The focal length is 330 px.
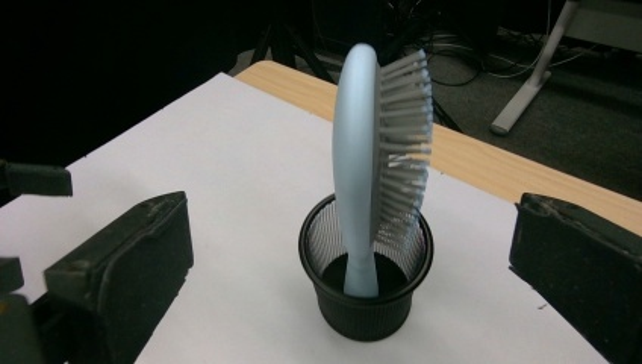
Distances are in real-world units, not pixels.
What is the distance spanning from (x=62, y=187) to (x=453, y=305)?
0.33 metres

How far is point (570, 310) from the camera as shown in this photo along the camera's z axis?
73 millimetres

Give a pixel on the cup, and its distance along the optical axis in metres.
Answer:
(364, 320), 0.229 metres

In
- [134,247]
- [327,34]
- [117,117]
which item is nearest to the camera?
[134,247]

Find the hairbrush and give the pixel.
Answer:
(371,152)

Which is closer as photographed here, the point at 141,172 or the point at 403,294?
the point at 403,294

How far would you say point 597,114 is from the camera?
53.59 inches

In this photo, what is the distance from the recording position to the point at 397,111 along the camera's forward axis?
0.454 feet

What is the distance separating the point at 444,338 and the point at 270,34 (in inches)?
56.03

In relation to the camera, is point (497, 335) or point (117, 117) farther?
point (117, 117)

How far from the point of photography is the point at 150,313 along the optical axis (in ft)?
0.22

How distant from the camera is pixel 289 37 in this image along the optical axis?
4.818 feet

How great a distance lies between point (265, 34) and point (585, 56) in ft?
5.13

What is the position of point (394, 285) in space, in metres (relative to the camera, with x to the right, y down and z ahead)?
(0.065, 0.092, 0.290)

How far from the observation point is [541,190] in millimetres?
379

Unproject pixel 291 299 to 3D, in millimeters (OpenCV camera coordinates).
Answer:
(-26, 108, 300)

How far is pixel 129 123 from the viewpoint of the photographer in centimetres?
116.0

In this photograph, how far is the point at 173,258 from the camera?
0.08 m

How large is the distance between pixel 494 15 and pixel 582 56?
60.0cm
